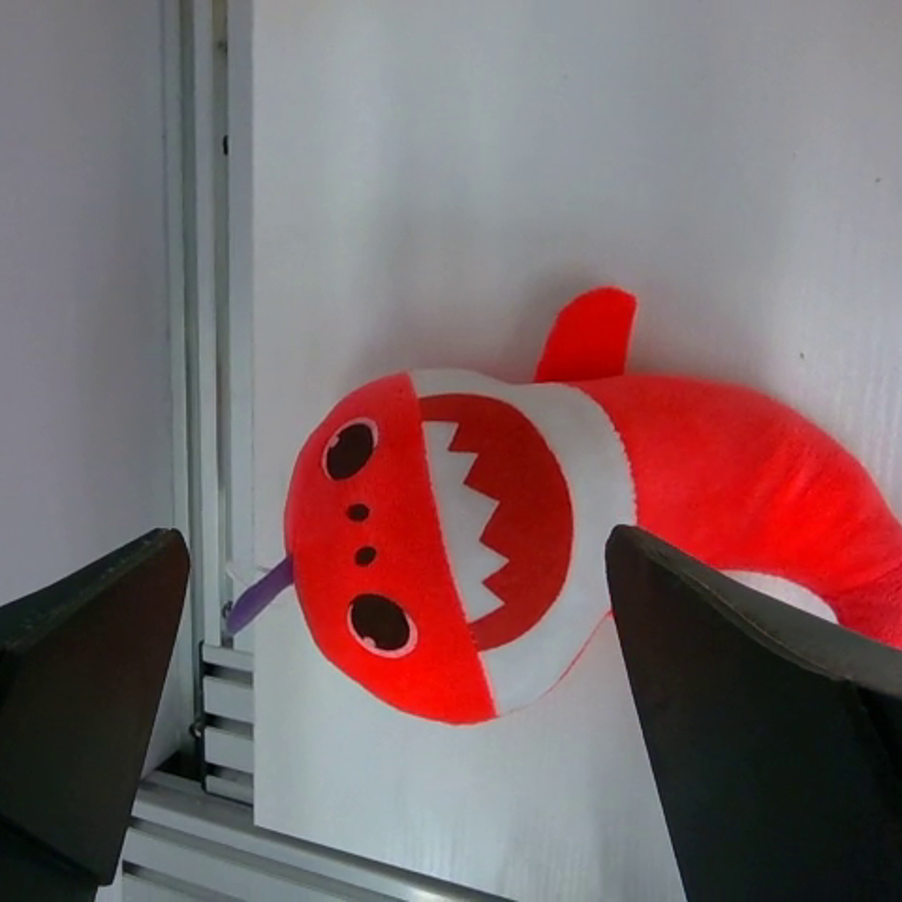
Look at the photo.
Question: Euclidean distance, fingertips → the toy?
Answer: 69 mm

